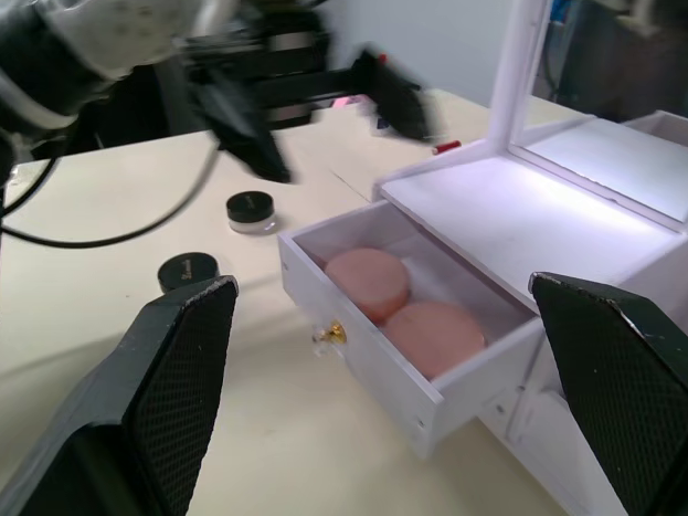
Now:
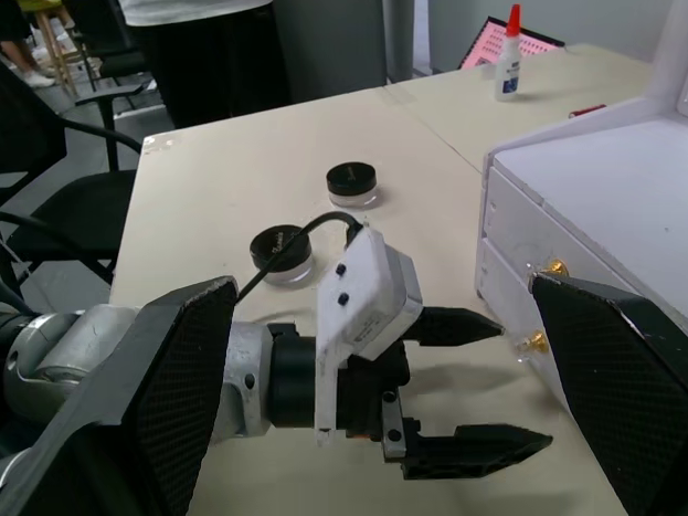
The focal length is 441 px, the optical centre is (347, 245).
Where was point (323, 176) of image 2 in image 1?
[221, 205]
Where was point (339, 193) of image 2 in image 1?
[239, 221]
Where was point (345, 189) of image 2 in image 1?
[245, 216]
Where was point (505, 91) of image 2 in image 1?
[379, 127]
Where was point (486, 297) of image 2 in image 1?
hidden
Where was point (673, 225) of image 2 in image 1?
[513, 236]
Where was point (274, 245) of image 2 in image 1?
[183, 272]
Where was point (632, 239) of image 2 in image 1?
[488, 246]
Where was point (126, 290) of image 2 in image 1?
[16, 330]
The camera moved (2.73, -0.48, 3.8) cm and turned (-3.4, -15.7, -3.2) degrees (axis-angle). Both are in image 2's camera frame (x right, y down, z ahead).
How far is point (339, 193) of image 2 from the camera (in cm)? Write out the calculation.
Same point in image 1: (239, 221)
Lens distortion: small
Corrected for the turn = (239, 221) rotated by (3.4, 15.7, 3.2) degrees = (364, 193)
Parallax in x = 364 - 339 = 25 px
Pixels from centre = 364 - 347 = 17 px
Depth = (focal length · move right - pixels from centre · move ahead) / parallax = (441 · 2.73 - 17 · 3.8) / 25 = (1203.93 - 64.6) / 25 = 1139.33 / 25 = 45.6 cm
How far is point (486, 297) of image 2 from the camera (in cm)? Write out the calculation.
Same point in image 1: hidden, so can't triangulate
Depth ≈ 31.3 cm
